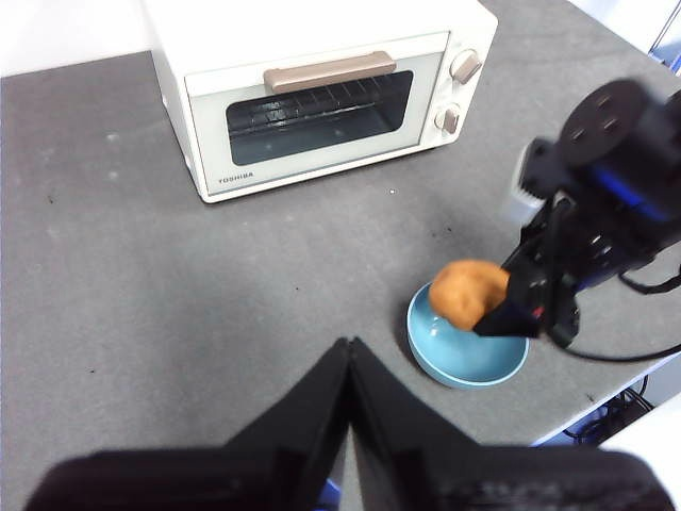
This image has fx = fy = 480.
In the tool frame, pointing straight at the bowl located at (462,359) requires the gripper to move down.
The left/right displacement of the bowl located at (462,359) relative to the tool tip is 11.8 cm to the right.
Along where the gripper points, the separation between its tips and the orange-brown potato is 29.4 cm.
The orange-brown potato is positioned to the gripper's right.
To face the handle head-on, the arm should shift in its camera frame up.
